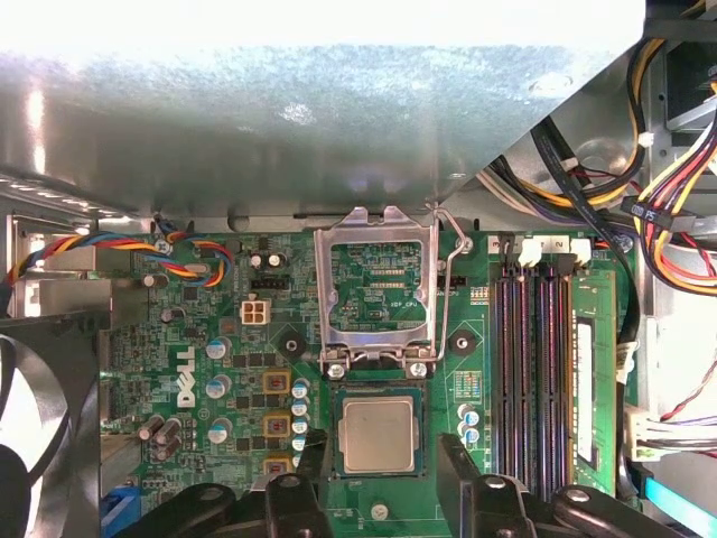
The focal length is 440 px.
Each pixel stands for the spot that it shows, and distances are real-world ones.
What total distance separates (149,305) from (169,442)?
0.059 m

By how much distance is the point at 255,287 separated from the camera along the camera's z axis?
189mm

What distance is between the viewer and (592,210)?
7.33 inches

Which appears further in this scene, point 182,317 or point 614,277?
point 182,317

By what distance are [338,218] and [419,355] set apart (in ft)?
0.236

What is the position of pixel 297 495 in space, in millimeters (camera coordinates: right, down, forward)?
(-14, 50, 99)

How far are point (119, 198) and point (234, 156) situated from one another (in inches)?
3.04

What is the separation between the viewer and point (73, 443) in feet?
0.463

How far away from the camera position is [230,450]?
0.194 meters

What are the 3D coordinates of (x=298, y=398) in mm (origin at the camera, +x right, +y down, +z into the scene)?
(-26, 53, 191)

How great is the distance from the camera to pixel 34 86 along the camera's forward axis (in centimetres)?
7.0

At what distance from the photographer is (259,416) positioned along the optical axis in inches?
7.69

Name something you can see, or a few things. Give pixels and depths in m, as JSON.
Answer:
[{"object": "dark metal socket bracket", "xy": [376, 294], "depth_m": 0.198}, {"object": "fan", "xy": [28, 438], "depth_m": 0.127}, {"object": "cpu", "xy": [379, 436], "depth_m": 0.189}, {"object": "green motherboard", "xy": [225, 337], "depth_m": 0.195}]

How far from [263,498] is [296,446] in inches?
3.51

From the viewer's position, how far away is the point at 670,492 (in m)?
0.166

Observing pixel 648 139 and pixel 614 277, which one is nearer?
pixel 614 277

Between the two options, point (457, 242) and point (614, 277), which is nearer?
point (614, 277)

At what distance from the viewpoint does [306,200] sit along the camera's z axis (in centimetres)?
16.7
